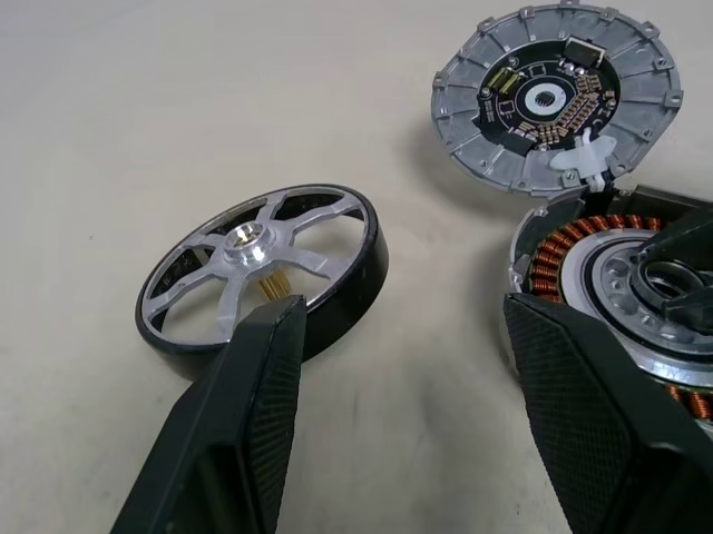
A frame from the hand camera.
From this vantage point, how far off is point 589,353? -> about 6.9 centimetres
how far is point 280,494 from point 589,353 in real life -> about 5.9 centimetres
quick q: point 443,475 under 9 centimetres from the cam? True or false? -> false
